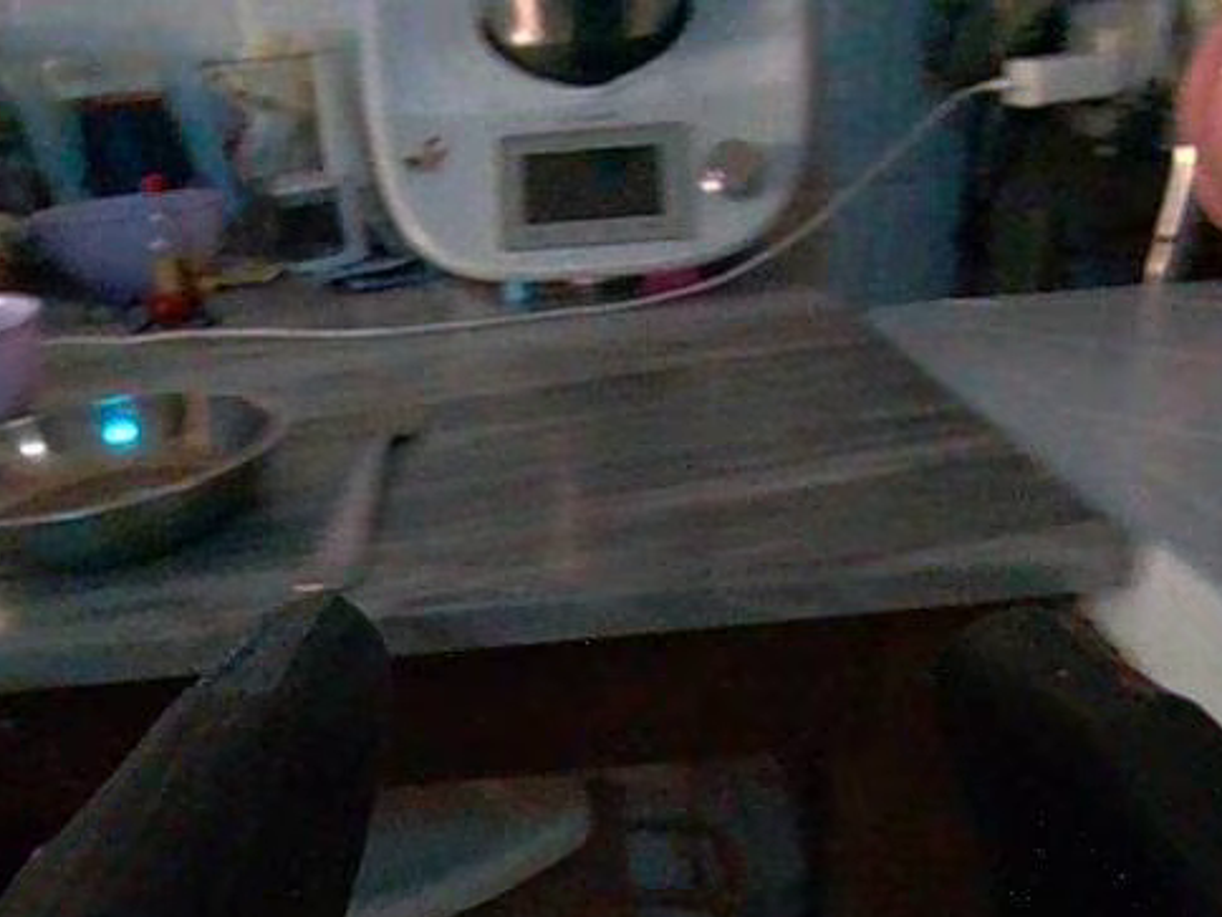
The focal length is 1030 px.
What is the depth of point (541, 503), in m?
0.383
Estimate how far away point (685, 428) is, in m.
0.443
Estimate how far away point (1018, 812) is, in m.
0.086
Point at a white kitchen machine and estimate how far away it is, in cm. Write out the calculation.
Position in the image: (587, 125)
Endpoints: (369, 142), (809, 142)
Size in pixels = 809 - 369 = 440 px
Actual size ~ 28.3 cm
Depth = focal length * actual size / size in pixels = 1030 * 28.3 / 440 = 66.2 cm
